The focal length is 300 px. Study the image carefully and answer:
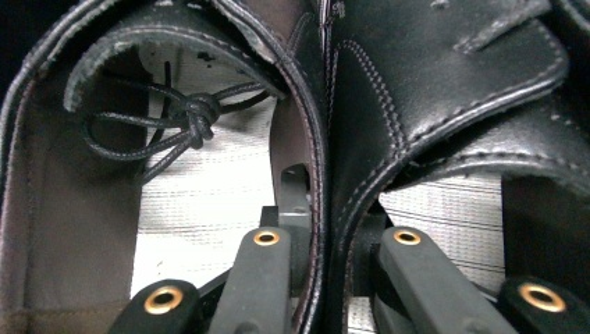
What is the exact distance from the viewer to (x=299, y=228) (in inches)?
3.20

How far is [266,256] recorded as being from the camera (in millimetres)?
66

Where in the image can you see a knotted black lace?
(188, 114)

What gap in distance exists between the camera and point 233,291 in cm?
5.6
